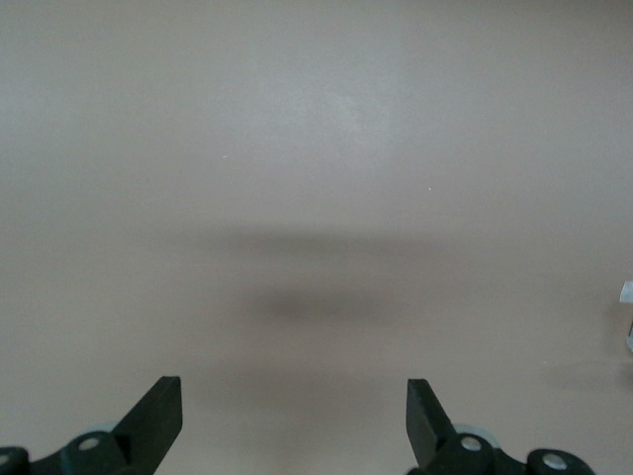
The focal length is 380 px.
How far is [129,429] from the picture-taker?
0.377ft

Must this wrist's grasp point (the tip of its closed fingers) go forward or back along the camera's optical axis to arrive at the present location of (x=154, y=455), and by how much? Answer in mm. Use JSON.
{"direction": "back", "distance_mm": 38}

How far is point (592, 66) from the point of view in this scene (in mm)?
479

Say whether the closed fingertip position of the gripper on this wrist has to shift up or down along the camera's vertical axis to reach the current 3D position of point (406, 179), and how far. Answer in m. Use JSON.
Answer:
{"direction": "up", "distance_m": 0.145}

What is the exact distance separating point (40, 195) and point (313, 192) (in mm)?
380

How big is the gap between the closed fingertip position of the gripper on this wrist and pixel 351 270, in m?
0.38

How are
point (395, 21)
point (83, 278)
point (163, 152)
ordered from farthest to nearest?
point (83, 278) > point (163, 152) > point (395, 21)

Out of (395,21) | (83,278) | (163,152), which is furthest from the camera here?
(83,278)

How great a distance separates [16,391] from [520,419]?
0.78m

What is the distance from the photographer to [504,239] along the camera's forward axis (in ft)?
1.72

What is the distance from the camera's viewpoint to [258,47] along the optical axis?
1.587 feet

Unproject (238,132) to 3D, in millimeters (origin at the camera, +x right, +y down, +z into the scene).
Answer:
(-107, -145, 505)

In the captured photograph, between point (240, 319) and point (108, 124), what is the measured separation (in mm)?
321

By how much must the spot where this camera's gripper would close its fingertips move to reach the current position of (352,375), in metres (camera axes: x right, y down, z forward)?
(0.059, 0.137, 0.406)

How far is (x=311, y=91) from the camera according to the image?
19.42 inches

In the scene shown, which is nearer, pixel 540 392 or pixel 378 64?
pixel 378 64

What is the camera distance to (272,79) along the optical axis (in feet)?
1.61

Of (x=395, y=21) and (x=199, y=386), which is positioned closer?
(x=395, y=21)

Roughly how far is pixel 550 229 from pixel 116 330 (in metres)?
0.64

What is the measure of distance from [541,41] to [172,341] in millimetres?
643

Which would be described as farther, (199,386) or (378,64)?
(199,386)

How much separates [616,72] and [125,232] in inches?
26.77

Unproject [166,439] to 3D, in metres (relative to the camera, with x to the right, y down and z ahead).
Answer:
(-0.055, 0.071, 0.136)

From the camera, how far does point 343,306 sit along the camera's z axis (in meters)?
0.55

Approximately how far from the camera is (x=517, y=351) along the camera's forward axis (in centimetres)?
55.7

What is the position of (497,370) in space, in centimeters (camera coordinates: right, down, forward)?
(26.2, 19.0, 56.3)

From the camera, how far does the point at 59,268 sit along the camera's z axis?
549 millimetres
